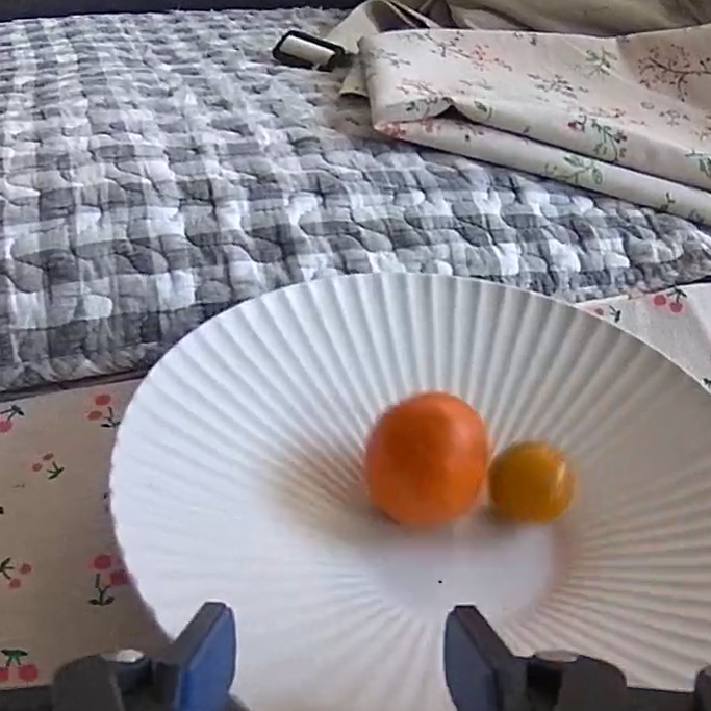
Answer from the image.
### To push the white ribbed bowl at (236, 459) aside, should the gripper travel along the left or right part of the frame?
left

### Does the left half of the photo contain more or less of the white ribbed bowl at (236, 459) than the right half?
more

